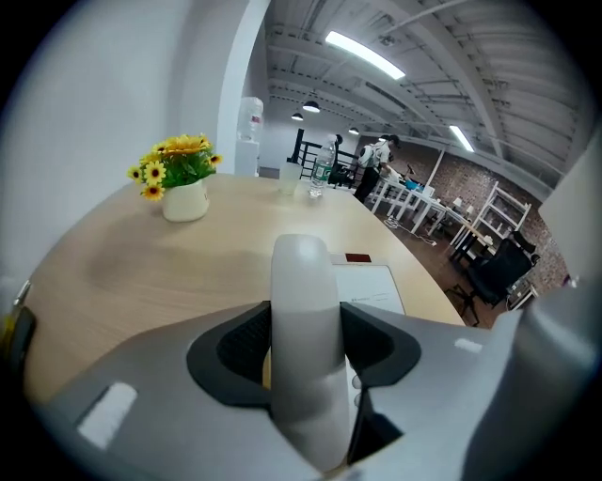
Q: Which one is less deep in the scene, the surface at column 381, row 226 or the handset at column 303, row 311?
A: the handset at column 303, row 311
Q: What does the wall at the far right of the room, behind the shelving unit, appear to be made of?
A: The wall appears to be made of brick.
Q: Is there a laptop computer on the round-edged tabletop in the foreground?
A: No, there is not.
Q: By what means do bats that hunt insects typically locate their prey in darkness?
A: They typically use echolocation, emitting high-pitched calls and listening for the returning echoes.
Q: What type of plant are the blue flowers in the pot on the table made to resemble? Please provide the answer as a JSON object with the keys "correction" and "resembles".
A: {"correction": "The flowers are yellow, not blue.", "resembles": "sunflowers"}
